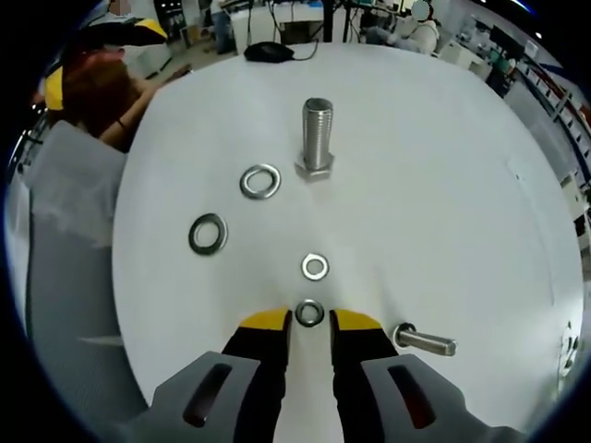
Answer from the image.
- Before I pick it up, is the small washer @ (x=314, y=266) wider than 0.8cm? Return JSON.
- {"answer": true}
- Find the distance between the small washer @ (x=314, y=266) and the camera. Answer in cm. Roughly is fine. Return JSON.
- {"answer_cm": 13}
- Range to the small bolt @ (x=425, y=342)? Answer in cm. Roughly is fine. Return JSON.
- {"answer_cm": 8}
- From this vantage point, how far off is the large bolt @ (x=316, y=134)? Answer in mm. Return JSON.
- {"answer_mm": 120}
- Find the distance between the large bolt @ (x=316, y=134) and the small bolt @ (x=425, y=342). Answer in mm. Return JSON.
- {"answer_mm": 144}
